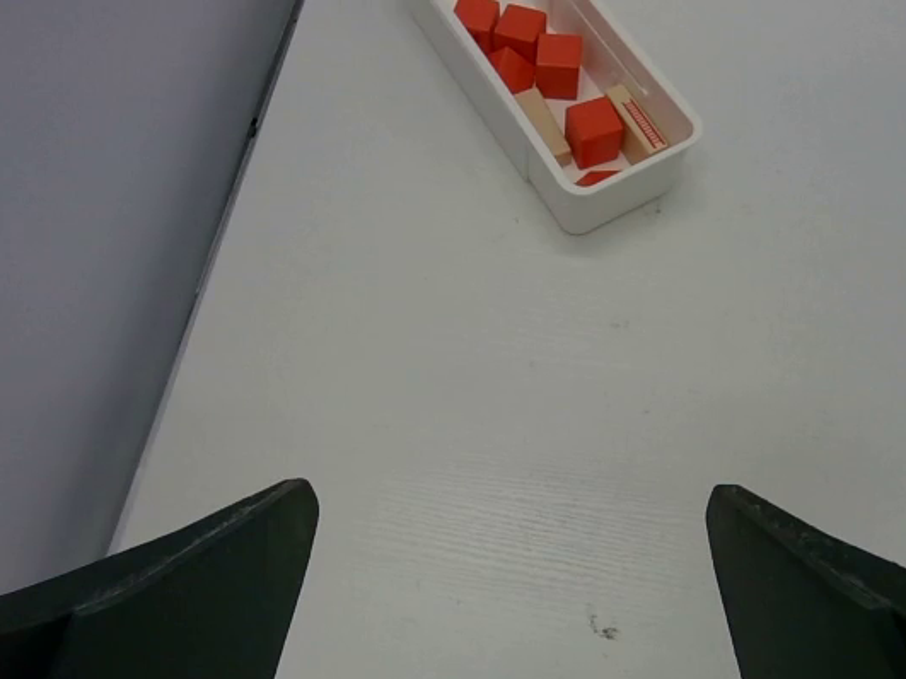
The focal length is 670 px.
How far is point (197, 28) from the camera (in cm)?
47.6
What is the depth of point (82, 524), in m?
0.407
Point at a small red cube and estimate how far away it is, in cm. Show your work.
Pixel: (560, 50)
Edge pixels: (536, 64), (578, 67)
Apparent size = sqrt((578 - 536)^2 + (67 - 64)^2) = 42 px
Real size ≈ 2.9 cm
Depth = focal length * real size / apparent size = 670 * 2.9 / 42 = 46.3 cm
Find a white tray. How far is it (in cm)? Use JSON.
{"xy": [613, 58], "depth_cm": 42.9}
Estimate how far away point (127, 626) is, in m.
0.081
